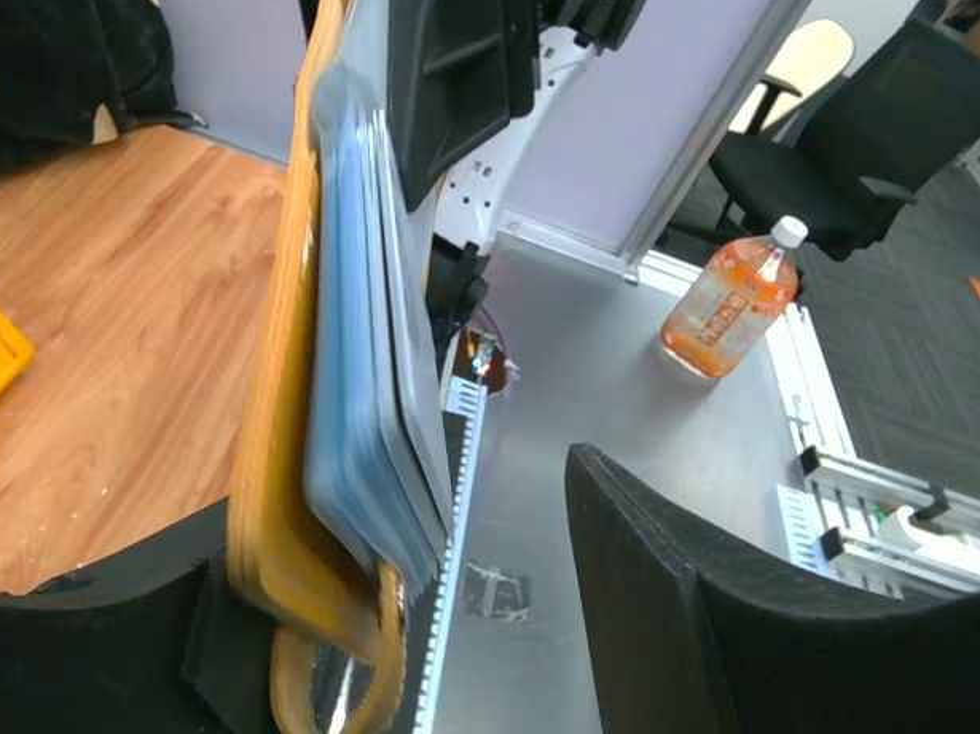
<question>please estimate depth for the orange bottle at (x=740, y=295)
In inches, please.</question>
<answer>The camera is 29.1 in from the orange bottle at (x=740, y=295).</answer>
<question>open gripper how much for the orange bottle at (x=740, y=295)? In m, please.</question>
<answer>roughly 0.092 m</answer>
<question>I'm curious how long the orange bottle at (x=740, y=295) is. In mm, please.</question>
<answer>201 mm or so.</answer>
